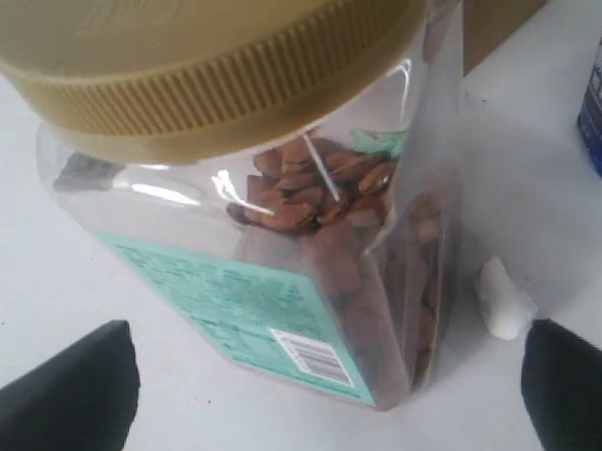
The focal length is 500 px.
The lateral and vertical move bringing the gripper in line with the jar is 17 mm left and 57 mm up.
